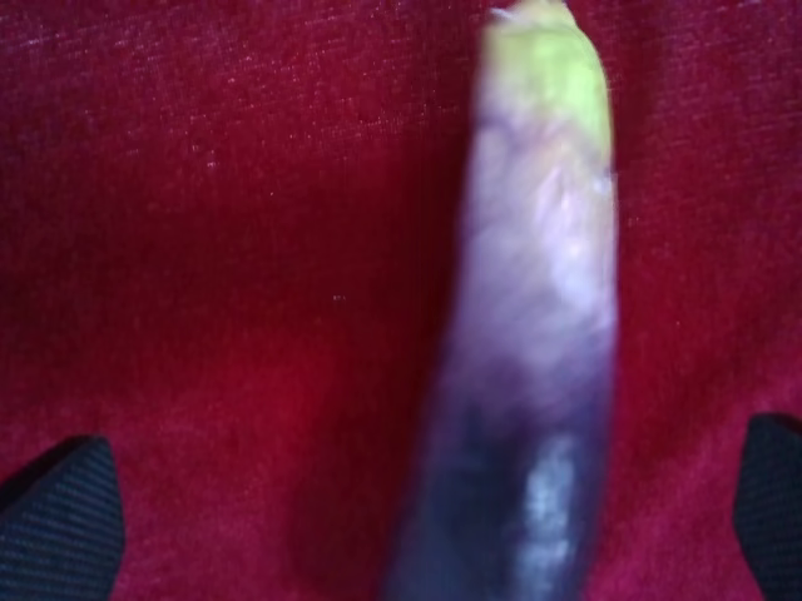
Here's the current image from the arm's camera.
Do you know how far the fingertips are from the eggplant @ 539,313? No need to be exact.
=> 0.06 m
